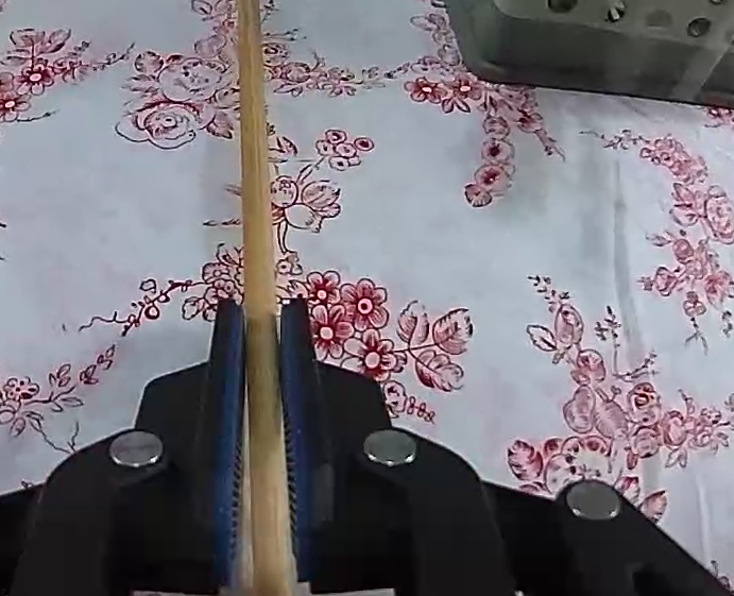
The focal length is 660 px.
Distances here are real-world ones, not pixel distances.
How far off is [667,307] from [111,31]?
0.172 m

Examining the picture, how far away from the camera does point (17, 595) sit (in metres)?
0.055

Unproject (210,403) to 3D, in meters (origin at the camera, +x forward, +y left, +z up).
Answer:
(0.091, 0.022, -0.015)

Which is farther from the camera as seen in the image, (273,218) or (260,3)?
(260,3)

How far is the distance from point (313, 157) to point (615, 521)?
0.380ft

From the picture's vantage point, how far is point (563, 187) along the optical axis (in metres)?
0.174

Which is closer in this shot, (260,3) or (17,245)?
(17,245)

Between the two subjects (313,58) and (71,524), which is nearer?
(71,524)

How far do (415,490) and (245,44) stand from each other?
131 millimetres

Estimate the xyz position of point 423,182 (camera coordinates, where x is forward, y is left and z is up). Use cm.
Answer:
(16.4, -1.4, 2.9)

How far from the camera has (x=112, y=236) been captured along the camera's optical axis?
137 millimetres

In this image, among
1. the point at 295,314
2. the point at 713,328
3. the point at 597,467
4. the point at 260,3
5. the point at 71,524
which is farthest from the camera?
the point at 260,3

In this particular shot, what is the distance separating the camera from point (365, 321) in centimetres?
14.2

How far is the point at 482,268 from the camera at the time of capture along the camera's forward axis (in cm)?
15.5

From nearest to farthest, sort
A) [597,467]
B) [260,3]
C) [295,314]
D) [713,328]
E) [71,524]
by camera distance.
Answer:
[71,524] → [295,314] → [597,467] → [713,328] → [260,3]

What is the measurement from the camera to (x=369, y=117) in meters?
0.171

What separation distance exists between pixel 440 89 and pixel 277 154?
0.181ft

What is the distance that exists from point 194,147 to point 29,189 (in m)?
0.042

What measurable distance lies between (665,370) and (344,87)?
11.4 centimetres

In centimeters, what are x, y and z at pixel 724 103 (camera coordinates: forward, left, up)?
(21.4, -13.8, 6.4)

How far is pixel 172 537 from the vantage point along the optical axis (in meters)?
0.073

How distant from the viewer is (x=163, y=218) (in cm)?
14.2

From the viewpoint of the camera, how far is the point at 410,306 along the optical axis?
0.146 metres
